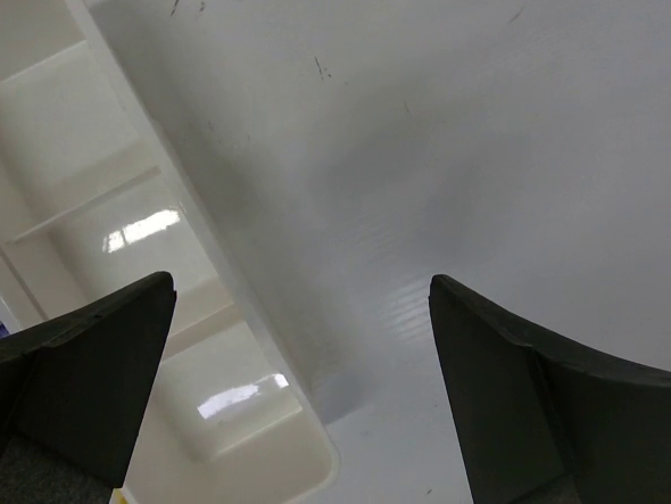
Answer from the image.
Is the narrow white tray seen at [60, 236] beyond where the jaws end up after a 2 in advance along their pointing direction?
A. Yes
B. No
A. Yes
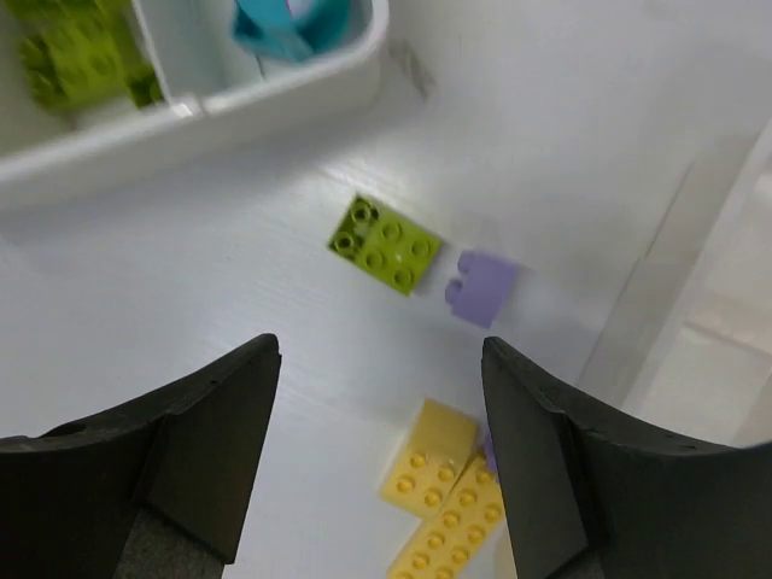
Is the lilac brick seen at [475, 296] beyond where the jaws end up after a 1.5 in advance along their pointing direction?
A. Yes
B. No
A. Yes
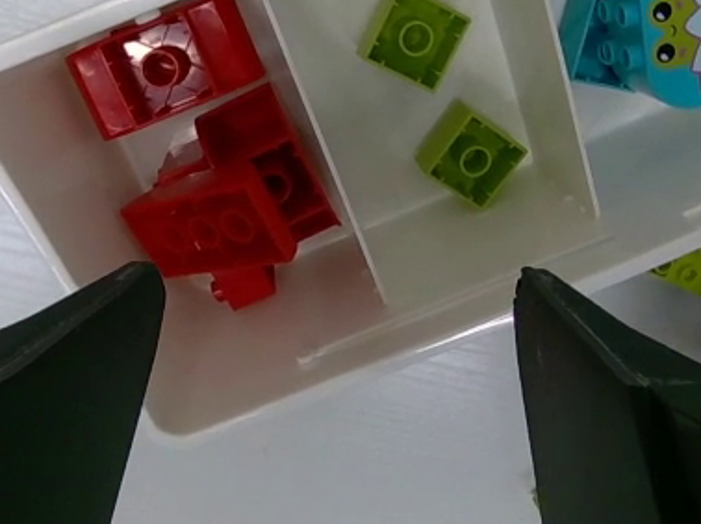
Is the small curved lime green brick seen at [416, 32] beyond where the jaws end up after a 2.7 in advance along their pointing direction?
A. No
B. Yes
B. Yes
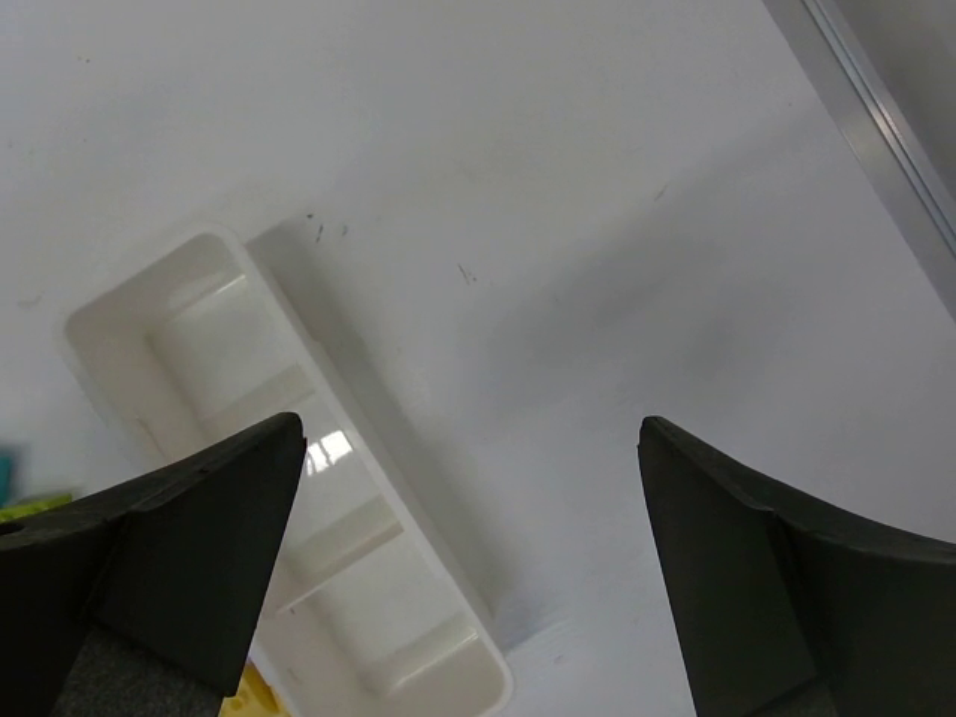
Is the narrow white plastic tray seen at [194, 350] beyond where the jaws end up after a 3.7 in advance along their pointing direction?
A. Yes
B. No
A. Yes
